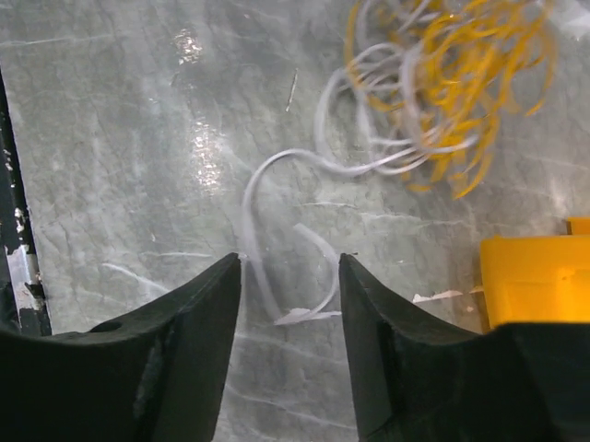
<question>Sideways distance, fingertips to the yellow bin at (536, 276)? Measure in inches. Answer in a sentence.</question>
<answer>It's 3.4in right.</answer>
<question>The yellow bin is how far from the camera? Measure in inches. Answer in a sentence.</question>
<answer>It's roughly 4.9in from the lens.</answer>
